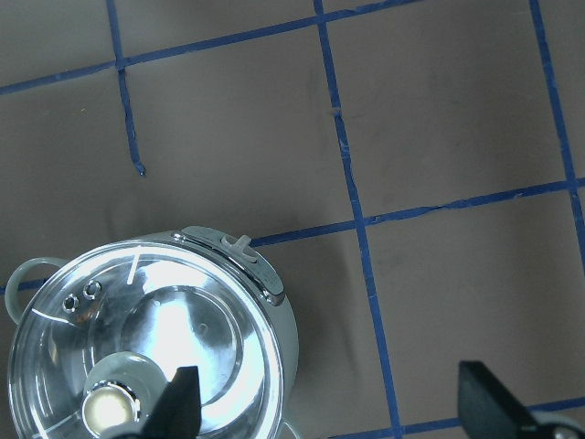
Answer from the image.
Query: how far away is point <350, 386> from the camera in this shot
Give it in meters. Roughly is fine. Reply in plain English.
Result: From the viewpoint of this photo, point <350, 386> is 0.48 meters away.
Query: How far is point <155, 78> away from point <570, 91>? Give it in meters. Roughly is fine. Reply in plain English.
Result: The 3D distance between point <155, 78> and point <570, 91> comes to 0.47 meters.
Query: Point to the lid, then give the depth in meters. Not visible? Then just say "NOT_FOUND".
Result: <183, 339>, 0.45 meters
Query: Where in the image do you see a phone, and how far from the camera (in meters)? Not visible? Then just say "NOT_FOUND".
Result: NOT_FOUND
